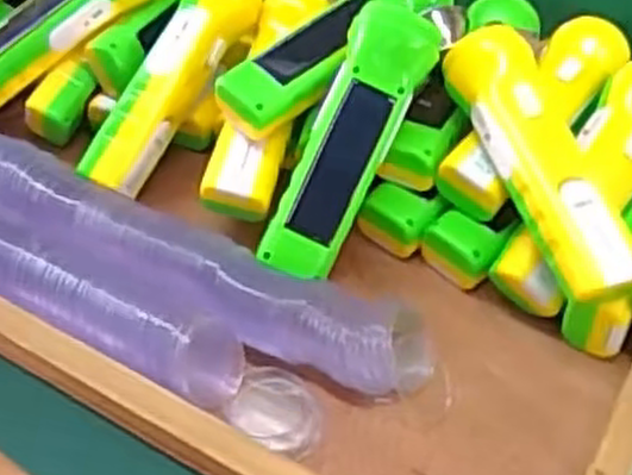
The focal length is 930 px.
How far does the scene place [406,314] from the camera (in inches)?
19.74

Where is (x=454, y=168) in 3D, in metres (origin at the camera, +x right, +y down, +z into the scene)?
(0.079, -0.040, 0.537)

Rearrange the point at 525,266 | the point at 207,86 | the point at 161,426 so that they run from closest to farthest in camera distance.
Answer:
the point at 161,426 → the point at 525,266 → the point at 207,86

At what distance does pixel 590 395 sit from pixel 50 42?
1.280 feet

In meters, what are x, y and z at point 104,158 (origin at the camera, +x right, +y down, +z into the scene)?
(-0.127, -0.047, 0.552)

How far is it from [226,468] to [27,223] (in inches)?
7.45

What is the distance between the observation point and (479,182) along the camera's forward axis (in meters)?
0.532

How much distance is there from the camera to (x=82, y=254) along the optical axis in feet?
1.695

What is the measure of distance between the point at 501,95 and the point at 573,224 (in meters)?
0.079

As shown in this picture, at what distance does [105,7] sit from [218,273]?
0.202 metres

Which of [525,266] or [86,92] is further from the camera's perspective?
[86,92]

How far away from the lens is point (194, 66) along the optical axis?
1.895 ft

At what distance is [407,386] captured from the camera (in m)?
0.509

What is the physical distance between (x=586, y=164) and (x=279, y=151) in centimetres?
17.6

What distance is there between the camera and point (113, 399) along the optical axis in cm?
47.7

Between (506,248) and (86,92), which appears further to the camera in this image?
(86,92)

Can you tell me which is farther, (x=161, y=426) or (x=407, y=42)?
(x=407, y=42)

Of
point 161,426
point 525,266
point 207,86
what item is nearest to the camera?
point 161,426

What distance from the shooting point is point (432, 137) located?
551mm

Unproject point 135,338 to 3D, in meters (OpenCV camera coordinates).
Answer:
(-0.096, 0.054, 0.498)

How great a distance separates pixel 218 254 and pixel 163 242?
0.109 ft

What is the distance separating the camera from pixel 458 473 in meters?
0.473

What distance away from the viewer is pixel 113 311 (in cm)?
50.3
